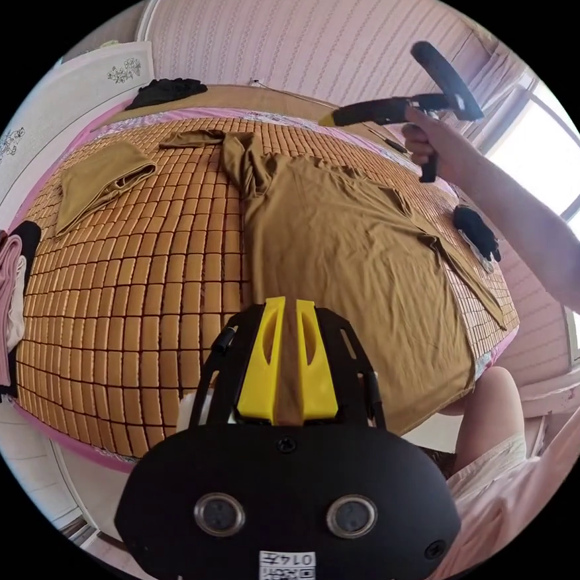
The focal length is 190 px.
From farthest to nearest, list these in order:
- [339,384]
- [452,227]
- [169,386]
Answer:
1. [452,227]
2. [169,386]
3. [339,384]

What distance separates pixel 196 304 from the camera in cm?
20.5

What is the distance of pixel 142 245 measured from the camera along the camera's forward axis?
0.213 m

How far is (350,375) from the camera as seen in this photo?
2.76 inches

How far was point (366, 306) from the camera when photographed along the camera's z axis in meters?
0.264

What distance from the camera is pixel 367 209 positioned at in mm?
385

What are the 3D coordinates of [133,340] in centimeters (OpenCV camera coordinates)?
(-18.2, 5.6, 16.6)

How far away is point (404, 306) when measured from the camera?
0.943 feet

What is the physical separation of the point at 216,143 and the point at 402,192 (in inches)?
22.98

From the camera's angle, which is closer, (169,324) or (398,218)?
(169,324)

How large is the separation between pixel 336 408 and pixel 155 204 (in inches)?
14.41

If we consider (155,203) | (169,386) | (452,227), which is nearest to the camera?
(169,386)

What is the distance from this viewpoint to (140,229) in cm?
22.3

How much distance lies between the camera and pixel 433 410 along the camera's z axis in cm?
23.6

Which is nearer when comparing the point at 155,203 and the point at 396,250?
the point at 155,203

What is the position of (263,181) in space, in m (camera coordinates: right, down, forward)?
(-0.050, -0.201, 0.311)

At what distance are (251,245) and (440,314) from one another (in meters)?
0.383

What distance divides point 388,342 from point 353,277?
11.4 centimetres

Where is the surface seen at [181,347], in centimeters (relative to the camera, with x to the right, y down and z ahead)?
(-12.1, 6.2, 18.0)

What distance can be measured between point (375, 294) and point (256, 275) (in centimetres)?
18.5

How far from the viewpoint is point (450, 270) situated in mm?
398

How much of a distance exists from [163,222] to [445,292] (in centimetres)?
57.3

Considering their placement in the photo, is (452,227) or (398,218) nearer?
(398,218)
